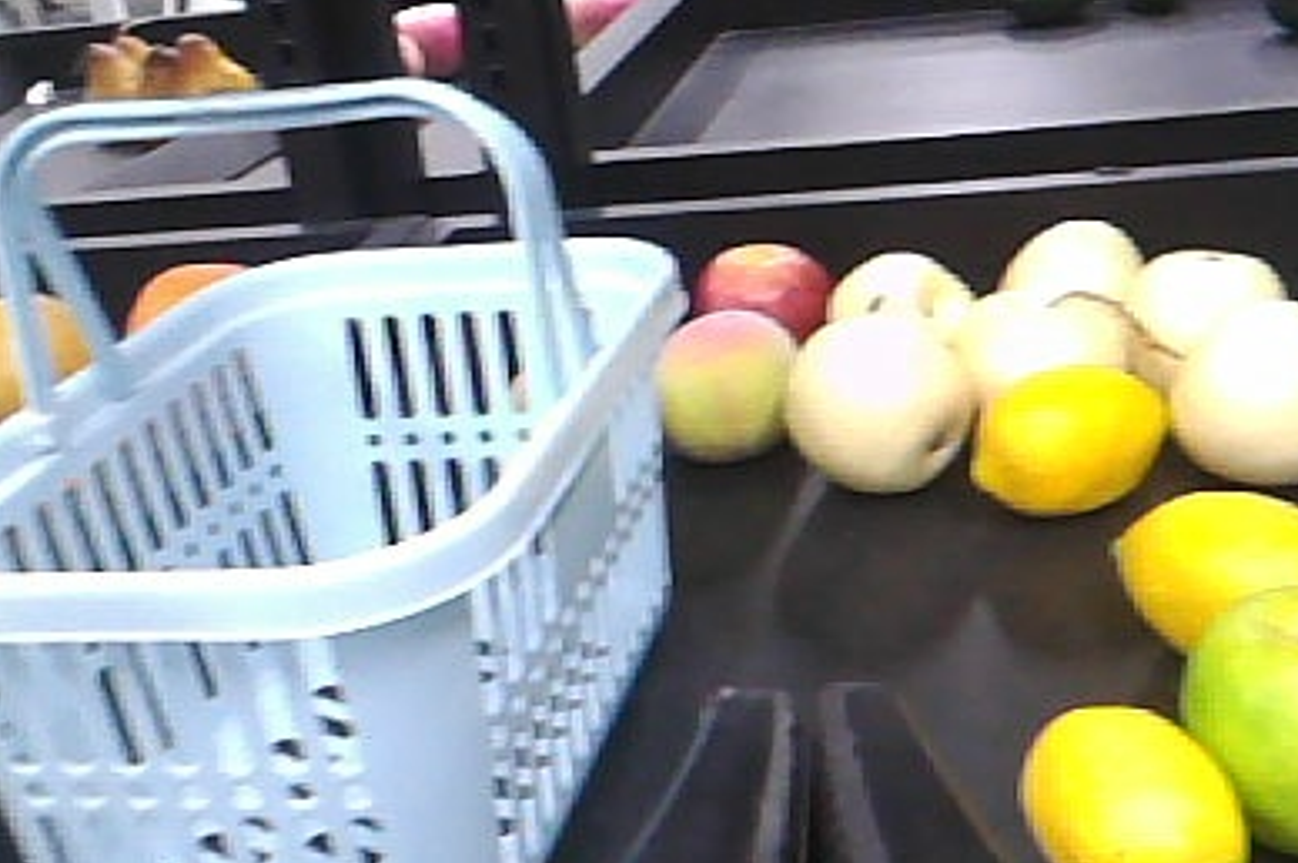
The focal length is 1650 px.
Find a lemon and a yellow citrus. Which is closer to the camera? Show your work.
Lemon: pixel (1072, 436), depth ~ 69.5 cm
Yellow citrus: pixel (1129, 811), depth ~ 46.9 cm
Depths: 46.9 < 69.5
Closer: yellow citrus
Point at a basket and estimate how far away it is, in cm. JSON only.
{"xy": [282, 603], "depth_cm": 41.9}
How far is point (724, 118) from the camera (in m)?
1.41
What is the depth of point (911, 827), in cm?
9.5
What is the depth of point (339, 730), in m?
0.46
